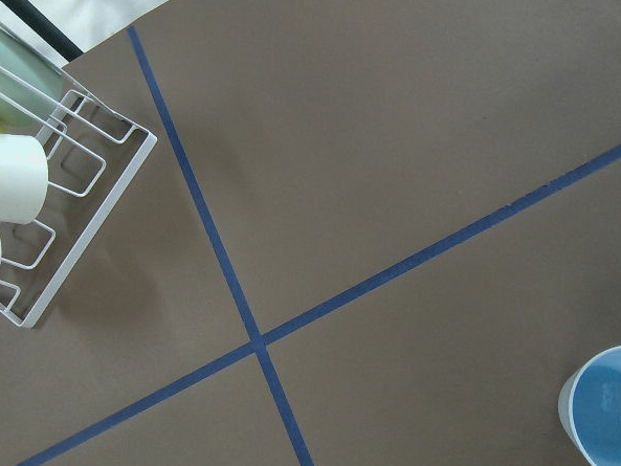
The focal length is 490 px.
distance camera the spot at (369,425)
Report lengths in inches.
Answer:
It's 14.5 inches away.
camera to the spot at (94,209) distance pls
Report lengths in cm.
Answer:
I'd say 49.1 centimetres.
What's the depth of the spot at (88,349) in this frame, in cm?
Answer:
Maybe 45.1 centimetres.
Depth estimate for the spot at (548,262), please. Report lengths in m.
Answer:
Somewhere near 0.368 metres.
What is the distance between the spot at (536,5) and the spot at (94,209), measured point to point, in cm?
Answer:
Around 45.7 centimetres, point to point.
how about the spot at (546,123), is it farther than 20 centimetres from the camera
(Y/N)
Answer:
Y
